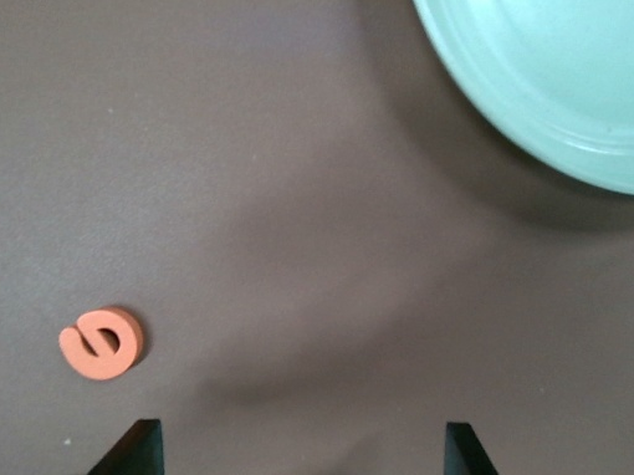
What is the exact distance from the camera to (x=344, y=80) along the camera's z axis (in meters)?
0.182

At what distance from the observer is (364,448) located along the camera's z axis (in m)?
0.190

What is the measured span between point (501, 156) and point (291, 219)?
0.280 feet

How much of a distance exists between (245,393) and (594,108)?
17.5 centimetres

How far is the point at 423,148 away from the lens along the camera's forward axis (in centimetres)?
18.4

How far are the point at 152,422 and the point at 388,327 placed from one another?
0.091m

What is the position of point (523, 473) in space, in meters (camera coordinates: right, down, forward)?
(0.087, 0.100, 0.194)

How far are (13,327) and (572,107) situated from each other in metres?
0.226

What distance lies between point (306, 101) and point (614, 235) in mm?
135

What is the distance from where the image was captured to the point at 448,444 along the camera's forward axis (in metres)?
0.137

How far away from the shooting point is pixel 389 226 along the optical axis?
0.608ft

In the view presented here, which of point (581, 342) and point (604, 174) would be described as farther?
point (581, 342)

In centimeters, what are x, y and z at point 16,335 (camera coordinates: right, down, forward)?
(-11.1, 3.6, 18.1)

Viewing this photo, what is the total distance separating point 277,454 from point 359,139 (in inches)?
5.01

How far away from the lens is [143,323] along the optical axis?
0.600 ft

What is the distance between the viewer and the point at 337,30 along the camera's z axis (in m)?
0.181

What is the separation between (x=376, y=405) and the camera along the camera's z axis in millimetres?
189

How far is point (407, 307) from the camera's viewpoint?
18.8 cm

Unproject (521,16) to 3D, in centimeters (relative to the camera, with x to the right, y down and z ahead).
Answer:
(7.7, -8.3, 17.9)

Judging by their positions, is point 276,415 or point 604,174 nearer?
point 604,174

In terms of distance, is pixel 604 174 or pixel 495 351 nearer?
pixel 604 174
